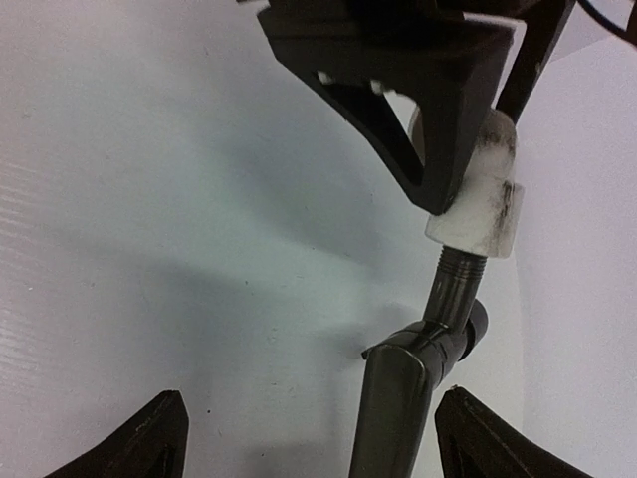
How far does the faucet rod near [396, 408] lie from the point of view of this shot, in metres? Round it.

About 0.11 m.

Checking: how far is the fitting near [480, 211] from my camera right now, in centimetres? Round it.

It's about 11 cm away.

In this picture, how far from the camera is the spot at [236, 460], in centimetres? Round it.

Around 14 cm.

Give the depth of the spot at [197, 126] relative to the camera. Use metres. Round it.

Its depth is about 0.17 m.

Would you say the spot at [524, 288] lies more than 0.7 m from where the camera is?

no

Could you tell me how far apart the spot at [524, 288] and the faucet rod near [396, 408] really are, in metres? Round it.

They're about 0.49 m apart.

